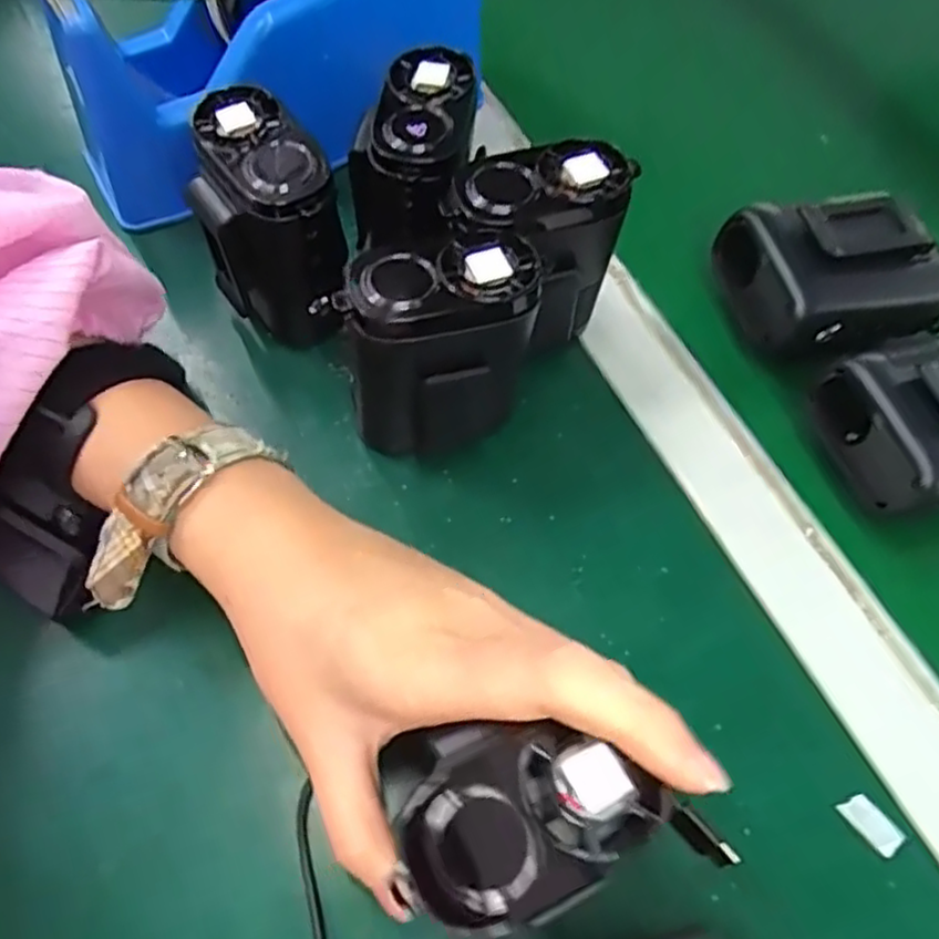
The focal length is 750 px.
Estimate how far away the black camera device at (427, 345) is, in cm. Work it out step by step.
Edges: (448, 237), (448, 453)
True span ≈ 8.2 cm
Span in pixels = 453 - 237 = 216 px
Depth = focal length · true span / span in pixels = 750 · 8.2 / 216 = 28.5 cm
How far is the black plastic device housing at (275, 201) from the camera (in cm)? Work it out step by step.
Edges: (224, 87), (319, 343)
True span ≈ 11.4 cm
Span in pixels = √((319 - 224)² + (343 - 87)²) = 273 px
Depth = focal length · true span / span in pixels = 750 · 11.4 / 273 = 31.3 cm
